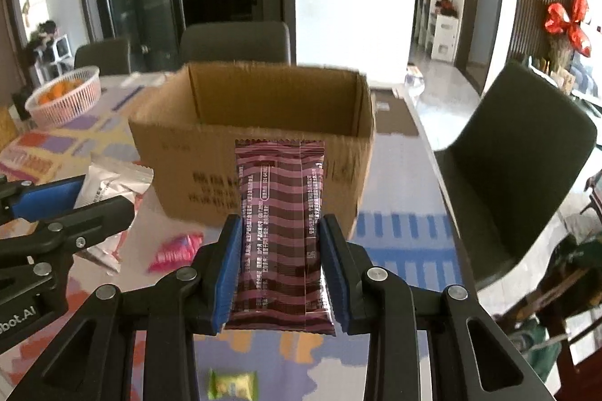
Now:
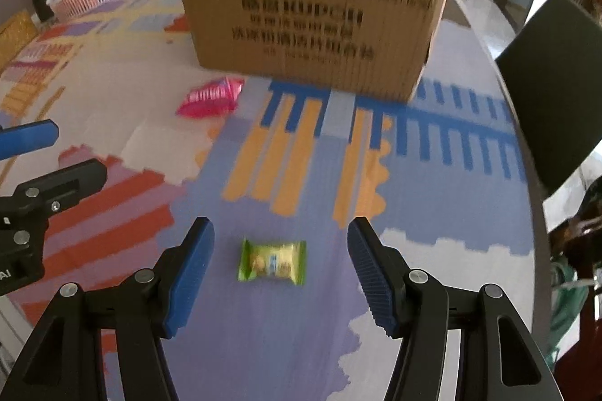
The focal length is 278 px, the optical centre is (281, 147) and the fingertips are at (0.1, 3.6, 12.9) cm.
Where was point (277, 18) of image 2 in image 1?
[223, 190]
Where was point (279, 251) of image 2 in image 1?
[237, 380]
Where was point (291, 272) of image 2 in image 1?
[247, 394]
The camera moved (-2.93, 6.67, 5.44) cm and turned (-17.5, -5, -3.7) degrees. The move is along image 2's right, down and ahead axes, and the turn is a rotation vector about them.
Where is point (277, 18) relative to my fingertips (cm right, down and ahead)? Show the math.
Same point in image 1: (223, 190)
Lens distortion: too large to triangulate
Depth ≈ 21.9 cm
Right of the camera ≈ -0.3 cm
Down from the camera ≈ -11.0 cm
From the fingertips = (right, down, depth) - fingertips = (-0.3, -11.0, 21.9) - (0.1, 3.6, 12.9) = (-0.4, -14.6, 9.0) cm
Would closing now pinch that exact spot? no
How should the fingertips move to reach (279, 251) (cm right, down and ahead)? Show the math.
Same point in image 1: (237, 380)
Lens distortion: too large to triangulate
Depth ≈ 16.9 cm
Right of the camera ≈ -0.1 cm
Down from the camera ≈ 6.7 cm
From the fingertips = (right, down, depth) - fingertips = (-0.1, 6.7, 16.9) - (0.1, 3.6, 12.9) = (-0.2, 3.1, 4.0) cm
Would closing now pinch that exact spot? no
